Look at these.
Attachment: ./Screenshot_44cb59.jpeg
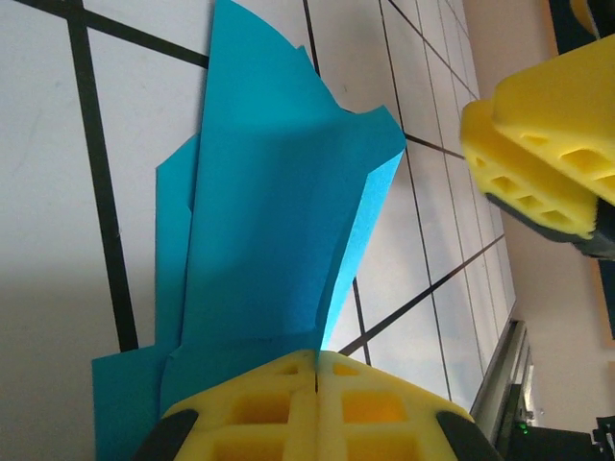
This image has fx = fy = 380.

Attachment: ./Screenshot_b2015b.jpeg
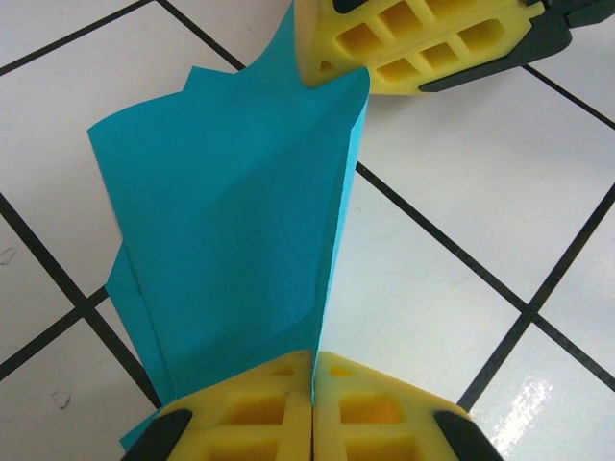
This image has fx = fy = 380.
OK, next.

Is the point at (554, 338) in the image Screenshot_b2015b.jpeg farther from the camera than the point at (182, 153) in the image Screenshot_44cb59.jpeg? Yes.
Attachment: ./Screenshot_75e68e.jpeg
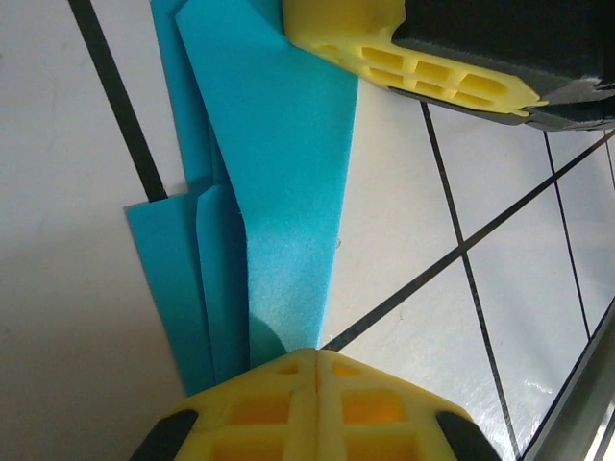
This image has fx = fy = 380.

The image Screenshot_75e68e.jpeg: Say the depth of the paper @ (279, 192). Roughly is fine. 9cm.
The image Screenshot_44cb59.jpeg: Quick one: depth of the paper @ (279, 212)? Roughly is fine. 12cm.
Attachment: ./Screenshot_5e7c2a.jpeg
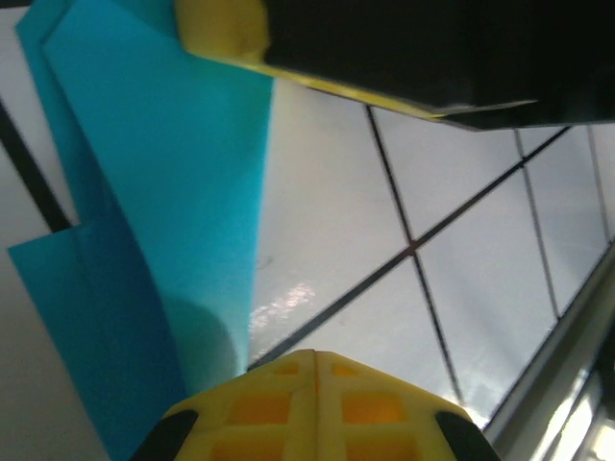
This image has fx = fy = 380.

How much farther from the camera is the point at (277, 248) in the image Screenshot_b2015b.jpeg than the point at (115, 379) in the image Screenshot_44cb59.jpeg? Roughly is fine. 5cm.
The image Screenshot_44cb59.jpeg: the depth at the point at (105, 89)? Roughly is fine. 8cm.
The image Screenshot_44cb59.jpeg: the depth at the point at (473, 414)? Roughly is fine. 28cm.
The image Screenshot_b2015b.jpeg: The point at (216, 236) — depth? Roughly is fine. 12cm.
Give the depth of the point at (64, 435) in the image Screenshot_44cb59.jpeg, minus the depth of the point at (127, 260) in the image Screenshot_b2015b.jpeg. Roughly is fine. -5cm.
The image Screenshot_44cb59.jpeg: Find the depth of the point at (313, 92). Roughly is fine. 14cm.
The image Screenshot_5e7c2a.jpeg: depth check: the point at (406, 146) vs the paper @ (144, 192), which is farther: The point at (406, 146).
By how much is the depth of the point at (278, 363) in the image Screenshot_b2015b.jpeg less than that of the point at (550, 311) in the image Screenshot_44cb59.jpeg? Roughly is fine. 51cm.
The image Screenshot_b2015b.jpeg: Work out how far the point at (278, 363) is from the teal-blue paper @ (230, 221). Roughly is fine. 6cm.
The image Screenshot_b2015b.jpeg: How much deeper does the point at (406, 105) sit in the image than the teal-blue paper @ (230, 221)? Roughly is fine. 3cm.
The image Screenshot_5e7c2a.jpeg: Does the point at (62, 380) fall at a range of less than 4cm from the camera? No.
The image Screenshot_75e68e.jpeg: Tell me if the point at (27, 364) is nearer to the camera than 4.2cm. No.
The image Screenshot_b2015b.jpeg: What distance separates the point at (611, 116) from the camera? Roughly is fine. 17cm.
